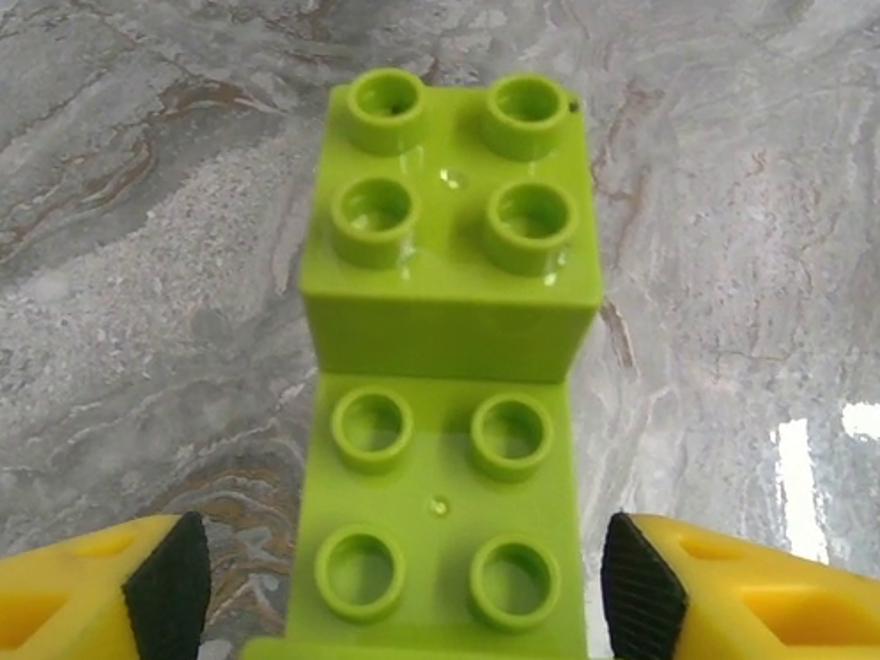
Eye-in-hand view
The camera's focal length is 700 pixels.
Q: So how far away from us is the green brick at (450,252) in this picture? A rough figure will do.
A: 3 inches
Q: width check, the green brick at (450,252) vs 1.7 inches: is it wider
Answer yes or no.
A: no
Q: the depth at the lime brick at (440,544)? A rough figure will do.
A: 3 inches
